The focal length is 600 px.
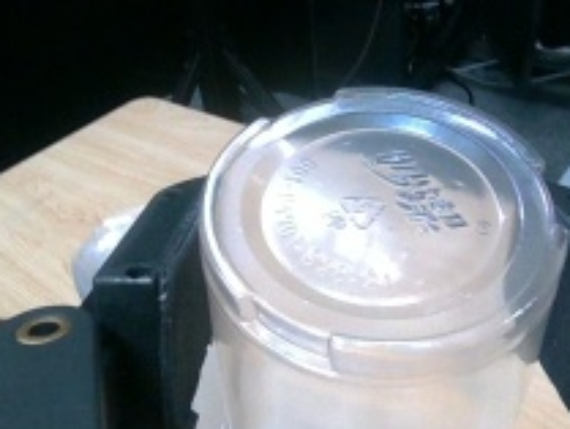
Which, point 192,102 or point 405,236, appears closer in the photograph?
point 405,236

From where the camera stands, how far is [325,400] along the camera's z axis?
7.4 centimetres

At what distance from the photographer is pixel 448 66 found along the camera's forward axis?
1.983 metres

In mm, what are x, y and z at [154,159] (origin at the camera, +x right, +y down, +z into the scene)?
(-132, -56, 607)

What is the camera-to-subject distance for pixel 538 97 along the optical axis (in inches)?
71.64

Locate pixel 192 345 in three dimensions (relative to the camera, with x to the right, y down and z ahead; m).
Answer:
(-0.013, 0.018, 0.083)

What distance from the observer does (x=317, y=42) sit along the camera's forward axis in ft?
5.229

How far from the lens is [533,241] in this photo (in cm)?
7.7

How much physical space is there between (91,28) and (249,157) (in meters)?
1.306

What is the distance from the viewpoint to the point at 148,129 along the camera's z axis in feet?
2.155

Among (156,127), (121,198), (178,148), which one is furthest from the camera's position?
(156,127)

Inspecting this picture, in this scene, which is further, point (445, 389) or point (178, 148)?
point (178, 148)

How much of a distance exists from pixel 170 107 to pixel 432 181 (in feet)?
2.105

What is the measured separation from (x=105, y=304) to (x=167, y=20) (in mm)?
1495

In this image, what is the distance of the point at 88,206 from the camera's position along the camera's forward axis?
0.554m

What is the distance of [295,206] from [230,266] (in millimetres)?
13

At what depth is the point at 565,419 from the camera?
33.5cm

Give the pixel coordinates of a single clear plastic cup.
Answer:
(383,280)
